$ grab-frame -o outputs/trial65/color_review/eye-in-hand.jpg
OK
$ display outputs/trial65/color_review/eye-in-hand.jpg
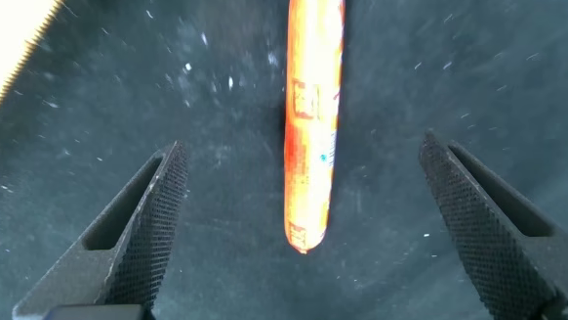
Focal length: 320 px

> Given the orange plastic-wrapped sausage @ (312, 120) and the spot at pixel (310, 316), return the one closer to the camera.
the orange plastic-wrapped sausage @ (312, 120)
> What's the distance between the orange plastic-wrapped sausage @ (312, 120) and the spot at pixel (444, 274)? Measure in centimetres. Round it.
about 18 centimetres
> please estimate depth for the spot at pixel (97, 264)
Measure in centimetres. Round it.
about 7 centimetres
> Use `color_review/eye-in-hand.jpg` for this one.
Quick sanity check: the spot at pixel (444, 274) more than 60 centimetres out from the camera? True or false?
false
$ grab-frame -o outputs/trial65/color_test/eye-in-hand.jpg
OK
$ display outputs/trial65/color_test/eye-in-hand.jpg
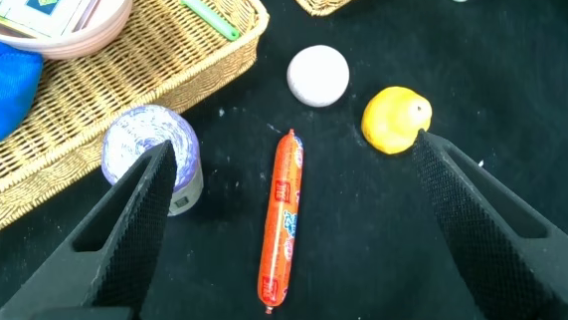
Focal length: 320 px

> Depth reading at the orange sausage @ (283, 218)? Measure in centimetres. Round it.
about 30 centimetres
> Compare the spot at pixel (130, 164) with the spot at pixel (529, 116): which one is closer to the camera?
the spot at pixel (130, 164)
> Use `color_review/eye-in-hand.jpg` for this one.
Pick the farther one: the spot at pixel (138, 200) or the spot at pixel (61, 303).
the spot at pixel (138, 200)
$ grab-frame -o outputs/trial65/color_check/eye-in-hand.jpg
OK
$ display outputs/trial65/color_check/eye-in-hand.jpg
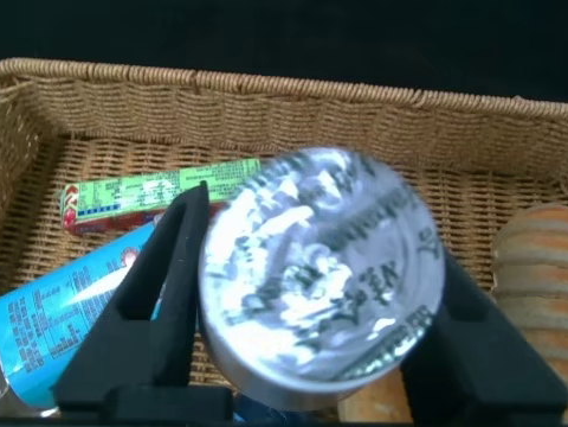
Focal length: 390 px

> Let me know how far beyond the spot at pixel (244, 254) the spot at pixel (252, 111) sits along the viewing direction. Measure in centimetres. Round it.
about 16 centimetres
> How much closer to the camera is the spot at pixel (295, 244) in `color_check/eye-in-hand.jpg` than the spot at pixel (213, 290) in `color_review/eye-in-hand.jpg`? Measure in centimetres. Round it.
17 centimetres
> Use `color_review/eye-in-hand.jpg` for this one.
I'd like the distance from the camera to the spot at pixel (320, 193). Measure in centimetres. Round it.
about 19 centimetres
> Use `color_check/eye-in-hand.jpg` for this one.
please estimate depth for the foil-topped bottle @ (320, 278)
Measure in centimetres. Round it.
about 7 centimetres
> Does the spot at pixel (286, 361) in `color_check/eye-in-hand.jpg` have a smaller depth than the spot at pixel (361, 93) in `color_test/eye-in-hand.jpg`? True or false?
true
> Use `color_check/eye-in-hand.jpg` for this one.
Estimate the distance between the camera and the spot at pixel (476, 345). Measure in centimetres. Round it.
about 8 centimetres
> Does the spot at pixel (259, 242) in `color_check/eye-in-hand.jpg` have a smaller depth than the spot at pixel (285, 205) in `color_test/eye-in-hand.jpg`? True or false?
true
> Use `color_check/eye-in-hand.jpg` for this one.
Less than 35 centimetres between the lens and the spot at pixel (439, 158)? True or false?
true
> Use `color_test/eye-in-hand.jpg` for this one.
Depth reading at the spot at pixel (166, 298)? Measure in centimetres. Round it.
about 28 centimetres
